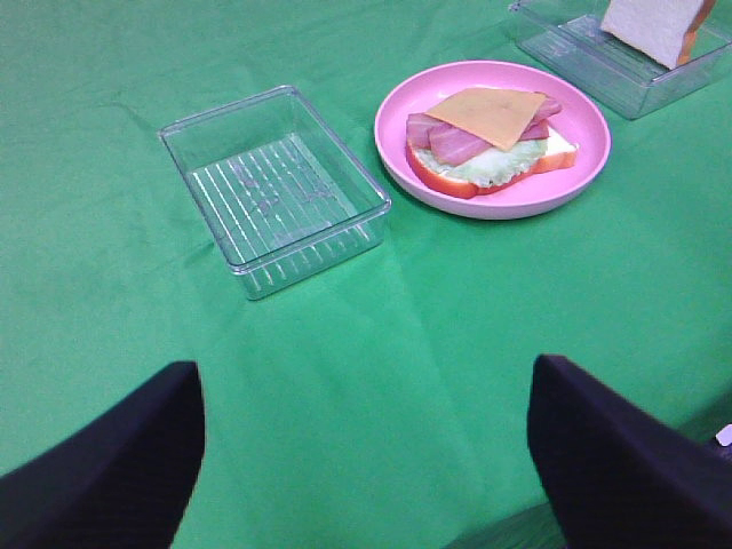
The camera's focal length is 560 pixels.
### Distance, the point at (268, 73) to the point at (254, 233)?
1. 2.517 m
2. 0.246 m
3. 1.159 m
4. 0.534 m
2. 0.246 m

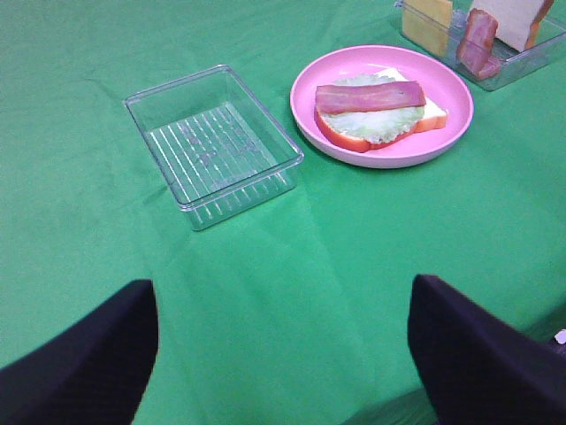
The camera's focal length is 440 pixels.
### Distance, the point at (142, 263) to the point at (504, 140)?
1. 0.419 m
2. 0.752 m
1. 0.419 m

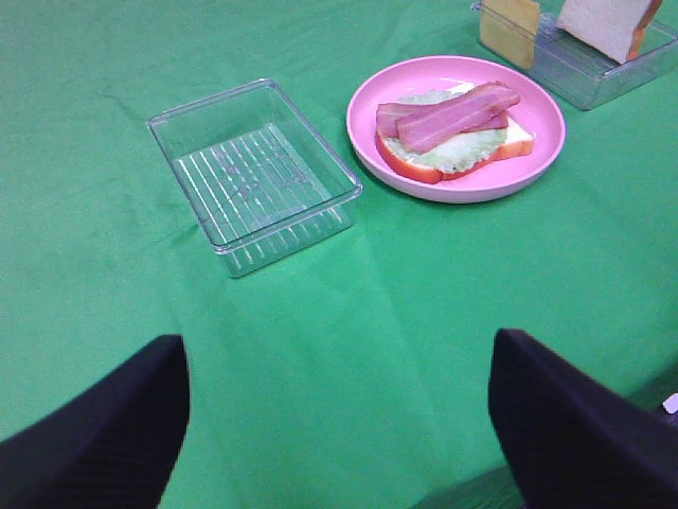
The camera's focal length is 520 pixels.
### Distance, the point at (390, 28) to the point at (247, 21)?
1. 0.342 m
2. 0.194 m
2. 0.194 m

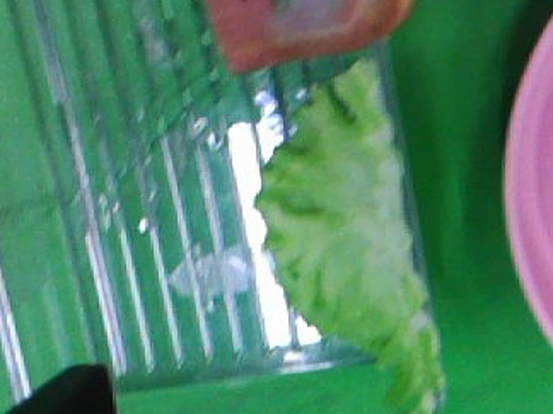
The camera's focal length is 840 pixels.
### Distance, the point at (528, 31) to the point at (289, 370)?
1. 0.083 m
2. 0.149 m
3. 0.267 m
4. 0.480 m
2. 0.149 m

